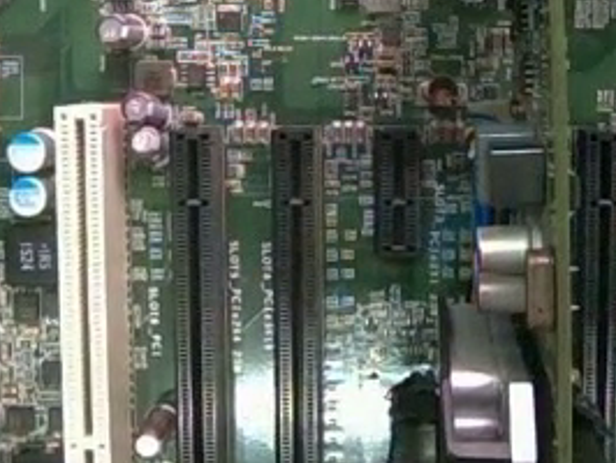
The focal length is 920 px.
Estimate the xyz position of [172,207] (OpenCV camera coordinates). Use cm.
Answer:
(-2.7, -0.5, 19.3)

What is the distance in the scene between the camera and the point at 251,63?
18.8cm

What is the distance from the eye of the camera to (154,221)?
195mm

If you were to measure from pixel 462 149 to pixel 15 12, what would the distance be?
0.095 metres

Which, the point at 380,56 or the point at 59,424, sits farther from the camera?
the point at 59,424

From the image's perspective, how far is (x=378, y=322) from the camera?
0.194 m

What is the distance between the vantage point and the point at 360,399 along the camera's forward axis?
19.7cm

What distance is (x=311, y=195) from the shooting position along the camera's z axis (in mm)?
189

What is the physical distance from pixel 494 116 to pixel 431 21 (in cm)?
2.3

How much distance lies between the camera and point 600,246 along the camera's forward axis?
181 mm

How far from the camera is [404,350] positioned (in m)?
0.195

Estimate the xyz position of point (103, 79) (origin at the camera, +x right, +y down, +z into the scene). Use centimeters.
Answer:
(-4.1, -3.1, 19.2)

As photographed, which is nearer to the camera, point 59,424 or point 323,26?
point 323,26

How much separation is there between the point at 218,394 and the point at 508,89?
0.288 feet

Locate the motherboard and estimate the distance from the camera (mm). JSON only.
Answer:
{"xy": [299, 28], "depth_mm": 186}

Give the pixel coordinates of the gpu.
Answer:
(550, 260)

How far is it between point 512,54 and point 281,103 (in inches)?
1.92

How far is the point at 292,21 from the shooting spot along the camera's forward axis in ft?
0.609

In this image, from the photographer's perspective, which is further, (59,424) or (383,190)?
(59,424)
